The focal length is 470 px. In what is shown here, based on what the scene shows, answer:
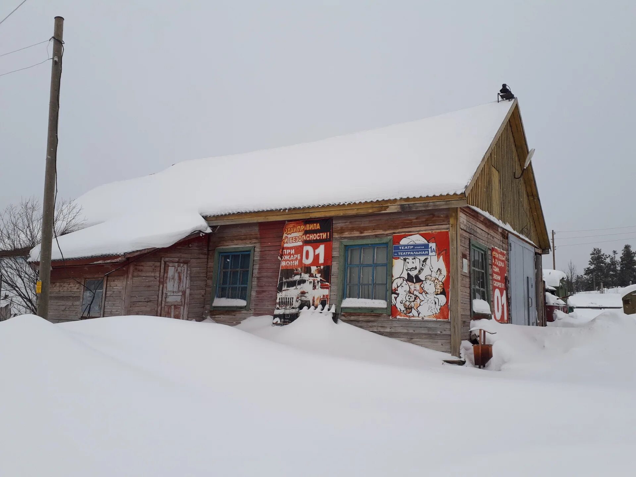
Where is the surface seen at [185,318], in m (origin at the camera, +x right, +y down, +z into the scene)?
(-3.50, 2.13, 12.44)

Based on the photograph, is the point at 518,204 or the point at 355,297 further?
the point at 518,204

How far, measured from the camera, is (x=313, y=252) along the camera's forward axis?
37.0 ft

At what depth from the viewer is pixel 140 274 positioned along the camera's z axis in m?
11.9

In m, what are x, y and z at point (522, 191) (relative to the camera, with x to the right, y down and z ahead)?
(6.65, -1.52, 15.24)

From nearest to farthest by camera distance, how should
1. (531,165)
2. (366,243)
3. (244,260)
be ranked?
(366,243), (244,260), (531,165)

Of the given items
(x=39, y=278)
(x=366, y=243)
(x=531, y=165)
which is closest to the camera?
(x=39, y=278)

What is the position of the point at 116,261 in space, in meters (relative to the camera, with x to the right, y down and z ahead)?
(-4.95, 0.56, 11.52)

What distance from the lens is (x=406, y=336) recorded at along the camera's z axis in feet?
32.2

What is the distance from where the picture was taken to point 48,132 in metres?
9.35

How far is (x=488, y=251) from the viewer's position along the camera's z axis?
38.9 feet

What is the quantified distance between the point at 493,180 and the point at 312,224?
191 inches

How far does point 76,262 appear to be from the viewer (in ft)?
41.2

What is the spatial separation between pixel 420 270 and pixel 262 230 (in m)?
4.44

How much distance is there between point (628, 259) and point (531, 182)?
187 feet

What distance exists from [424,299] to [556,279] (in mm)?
20465

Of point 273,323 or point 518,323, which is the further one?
point 518,323

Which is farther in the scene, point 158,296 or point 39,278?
point 158,296

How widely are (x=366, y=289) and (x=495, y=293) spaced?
3.76 meters

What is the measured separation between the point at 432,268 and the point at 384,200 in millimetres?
1741

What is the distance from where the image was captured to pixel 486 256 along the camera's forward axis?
11.7 m

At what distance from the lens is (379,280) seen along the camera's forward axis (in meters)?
10.4

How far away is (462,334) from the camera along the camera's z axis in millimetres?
9953
